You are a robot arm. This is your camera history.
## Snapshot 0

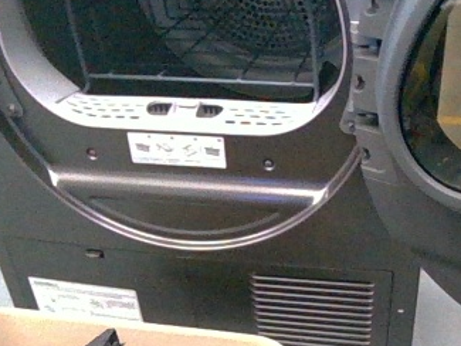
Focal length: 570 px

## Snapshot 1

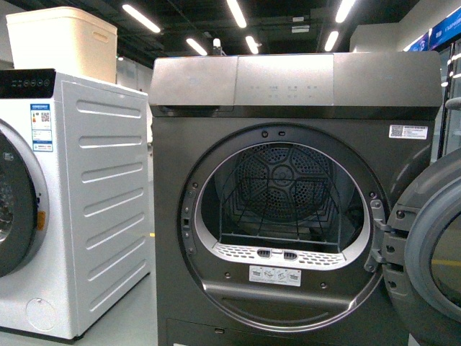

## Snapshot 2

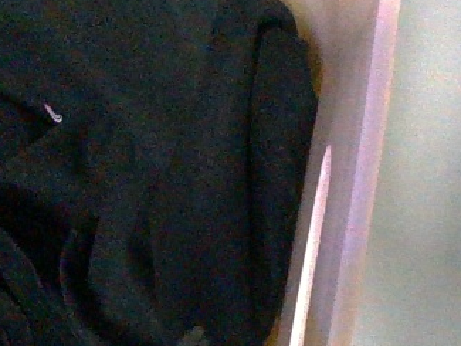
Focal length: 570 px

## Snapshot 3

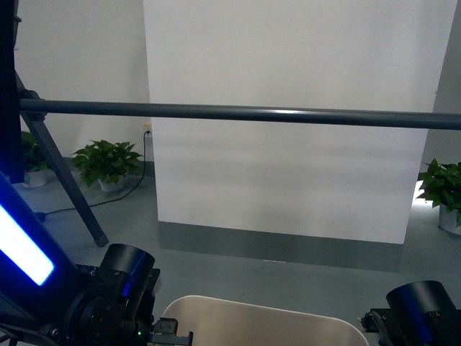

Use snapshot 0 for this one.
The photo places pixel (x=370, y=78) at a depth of 46cm.
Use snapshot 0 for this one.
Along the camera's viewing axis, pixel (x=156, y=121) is 67cm out.
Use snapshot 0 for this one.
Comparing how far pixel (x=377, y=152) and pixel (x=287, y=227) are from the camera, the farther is pixel (x=287, y=227).
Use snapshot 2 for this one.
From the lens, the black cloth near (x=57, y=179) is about 25cm away.
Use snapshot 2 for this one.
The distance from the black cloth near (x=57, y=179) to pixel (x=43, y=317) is 6cm.
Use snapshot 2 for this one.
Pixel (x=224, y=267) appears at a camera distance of 18cm.
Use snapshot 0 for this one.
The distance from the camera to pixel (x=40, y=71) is 71cm.
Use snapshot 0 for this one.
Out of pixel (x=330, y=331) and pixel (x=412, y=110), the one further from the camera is pixel (x=330, y=331).
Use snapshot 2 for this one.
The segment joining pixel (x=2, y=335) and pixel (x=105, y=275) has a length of 6cm.
